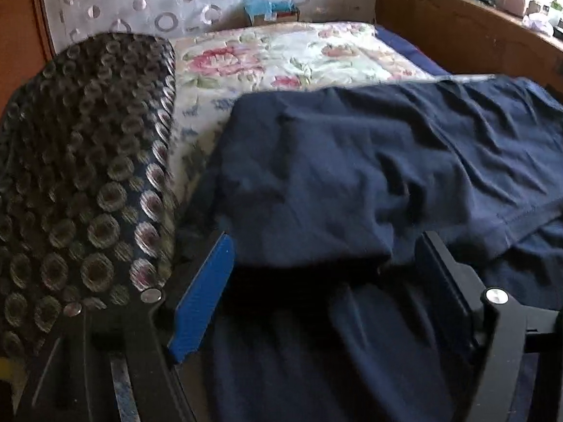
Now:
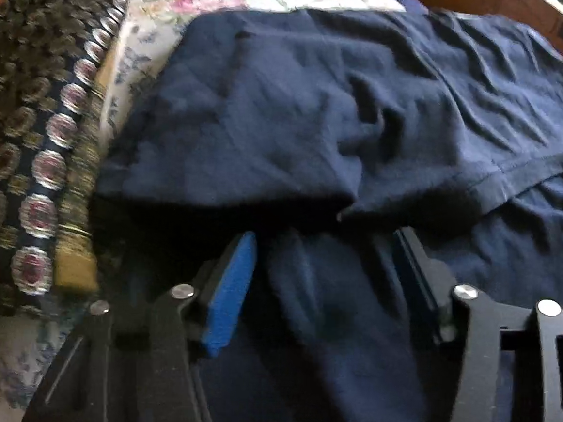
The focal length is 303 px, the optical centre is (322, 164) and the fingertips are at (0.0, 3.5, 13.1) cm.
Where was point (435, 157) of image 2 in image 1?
[450, 218]
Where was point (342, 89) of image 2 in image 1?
[374, 167]
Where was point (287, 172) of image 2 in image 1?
[340, 239]
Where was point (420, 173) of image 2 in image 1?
[439, 232]
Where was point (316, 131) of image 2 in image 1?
[358, 205]
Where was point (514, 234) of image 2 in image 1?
[518, 273]
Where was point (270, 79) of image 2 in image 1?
[318, 163]
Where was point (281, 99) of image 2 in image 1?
[329, 180]
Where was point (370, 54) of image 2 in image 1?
[393, 132]
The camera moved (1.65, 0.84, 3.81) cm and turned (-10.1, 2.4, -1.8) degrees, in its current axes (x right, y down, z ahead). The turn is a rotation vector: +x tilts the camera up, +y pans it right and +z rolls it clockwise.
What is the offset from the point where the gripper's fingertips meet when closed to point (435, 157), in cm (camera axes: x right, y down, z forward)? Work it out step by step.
Same point in image 1: (450, 218)
Lens distortion: too large to triangulate
Estimated depth: about 14.8 cm
Right of the camera: about 5.8 cm
Down from the camera: about -0.3 cm
Offset = (right, down, depth) - fingertips = (5.8, -0.3, 14.8) - (0.0, 3.5, 13.1) = (5.8, -3.8, 1.7) cm
Between the fingers? no
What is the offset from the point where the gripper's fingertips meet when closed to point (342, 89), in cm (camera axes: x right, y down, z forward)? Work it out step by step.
Same point in image 1: (374, 167)
Lens distortion: small
Corrected for the turn = (374, 167) rotated by (10.1, -2.4, 1.8) degrees = (362, 115)
Disparity in y = 115 - 89 = 26 px
Pixels from centre = 115 - 164 = -49 px
Depth = (focal length * move down - pixels from centre * move ahead) / disparity = (303 * 0.84 - (-49) * 3.81) / 26 = (254.52 - (-186.69)) / 26 = 441.21 / 26 = 17.0 cm
Right of the camera = (x - centre x) * depth / focal length = (342 - 322) * 17.0 / 303 = 1.1 cm
Down from the camera = (y - centre y) * depth / focal length = (89 - 164) * 17.0 / 303 = -4.2 cm
Offset = (right, down, depth) - fingertips = (1.1, -4.2, 17.0) - (0.0, 3.5, 13.1) = (1.1, -7.7, 3.9) cm
Between the fingers? no
